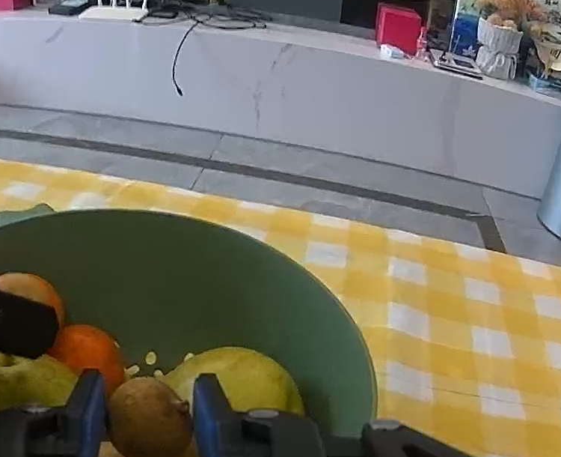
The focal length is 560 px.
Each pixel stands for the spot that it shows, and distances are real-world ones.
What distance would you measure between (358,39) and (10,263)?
5.261 feet

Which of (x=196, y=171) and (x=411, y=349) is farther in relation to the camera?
(x=196, y=171)

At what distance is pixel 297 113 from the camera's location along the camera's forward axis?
1594 millimetres

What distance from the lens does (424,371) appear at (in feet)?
1.055

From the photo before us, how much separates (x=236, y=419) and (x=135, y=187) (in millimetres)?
377

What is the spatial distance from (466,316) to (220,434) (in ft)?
1.012

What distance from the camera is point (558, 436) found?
28.9cm

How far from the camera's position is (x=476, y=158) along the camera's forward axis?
157.9cm

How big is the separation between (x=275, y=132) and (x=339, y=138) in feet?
0.612

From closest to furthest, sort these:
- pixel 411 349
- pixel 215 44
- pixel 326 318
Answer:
pixel 326 318, pixel 411 349, pixel 215 44

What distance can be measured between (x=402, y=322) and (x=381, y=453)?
284mm

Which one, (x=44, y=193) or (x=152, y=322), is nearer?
(x=152, y=322)

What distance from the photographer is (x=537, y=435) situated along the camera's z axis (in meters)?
0.288

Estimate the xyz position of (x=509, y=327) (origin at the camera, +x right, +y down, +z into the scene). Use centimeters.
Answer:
(16.6, 6.6, 37.1)

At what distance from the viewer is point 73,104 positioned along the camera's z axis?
1.643 metres

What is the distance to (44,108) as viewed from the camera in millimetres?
1660

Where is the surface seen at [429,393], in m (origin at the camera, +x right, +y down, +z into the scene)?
(0.089, 0.092, 0.306)

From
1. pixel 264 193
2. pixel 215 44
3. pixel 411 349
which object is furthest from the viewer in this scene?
pixel 215 44

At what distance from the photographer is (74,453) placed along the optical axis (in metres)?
0.087

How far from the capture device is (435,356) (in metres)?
0.335

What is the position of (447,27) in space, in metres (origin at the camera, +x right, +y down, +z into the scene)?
(0.560, -0.632, 1.668)

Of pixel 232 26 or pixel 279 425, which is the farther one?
pixel 232 26

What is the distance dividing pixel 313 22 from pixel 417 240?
146.2 centimetres
